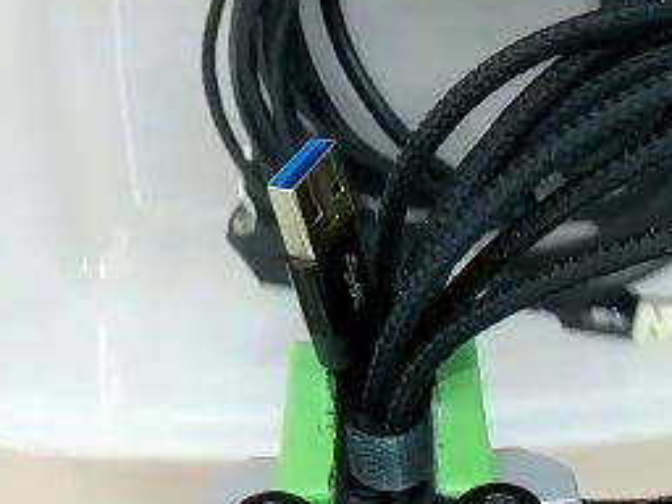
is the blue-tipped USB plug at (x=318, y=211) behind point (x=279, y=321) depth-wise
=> no
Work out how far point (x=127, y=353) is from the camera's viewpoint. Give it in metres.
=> around 0.305 metres
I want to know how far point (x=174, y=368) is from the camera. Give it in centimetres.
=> around 29.2 centimetres
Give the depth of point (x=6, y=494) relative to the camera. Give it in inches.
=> around 15.7 inches
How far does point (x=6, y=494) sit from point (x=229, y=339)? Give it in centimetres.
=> around 16.1 centimetres
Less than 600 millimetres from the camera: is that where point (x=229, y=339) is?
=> yes
